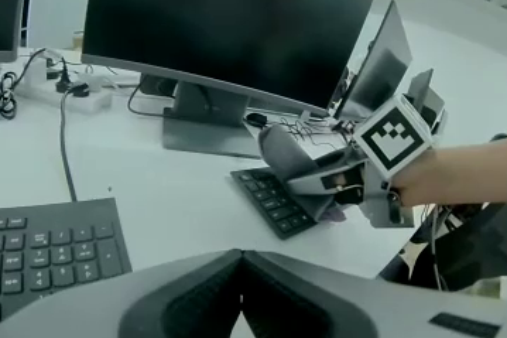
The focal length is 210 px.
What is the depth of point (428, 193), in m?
0.204
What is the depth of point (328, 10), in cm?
37.6
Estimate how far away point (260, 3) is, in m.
0.339
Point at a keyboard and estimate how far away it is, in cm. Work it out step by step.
Pixel: (264, 188)
Edges: (246, 170), (299, 232)
Size in pixels = √((299 − 246)² + (232 − 170)²) = 82 px
Actual size ≈ 12.3 cm
Depth = focal length × actual size ÷ size in pixels = 210 × 12.3 ÷ 82 = 31.5 cm
